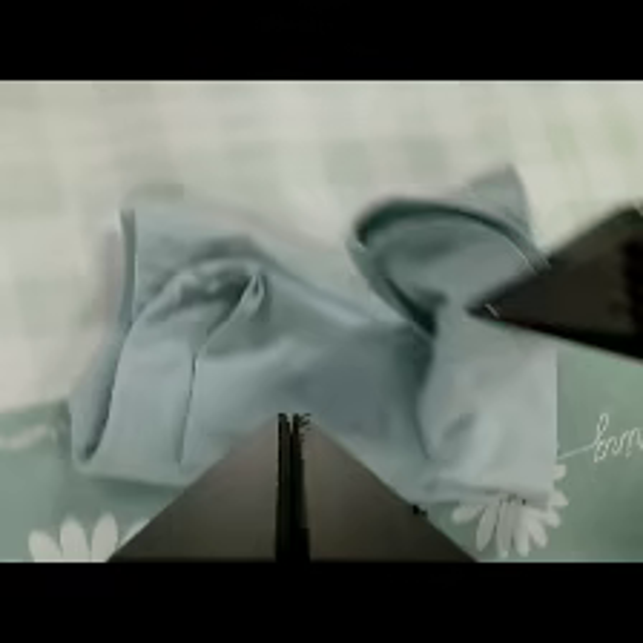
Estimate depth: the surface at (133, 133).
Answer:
Roughly 46.7 centimeters.
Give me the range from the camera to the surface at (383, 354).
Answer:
The depth is 49.2 centimeters.
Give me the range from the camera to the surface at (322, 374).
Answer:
Roughly 48.0 centimeters.
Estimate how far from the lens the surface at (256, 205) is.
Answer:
It's 49.6 centimeters away.
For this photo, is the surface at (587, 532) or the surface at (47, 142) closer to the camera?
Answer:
The surface at (47, 142) is closer.
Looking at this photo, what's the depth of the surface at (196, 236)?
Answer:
It's roughly 47.3 centimeters from the lens.
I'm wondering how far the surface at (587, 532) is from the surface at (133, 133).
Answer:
Straight line: 45.8 centimeters.
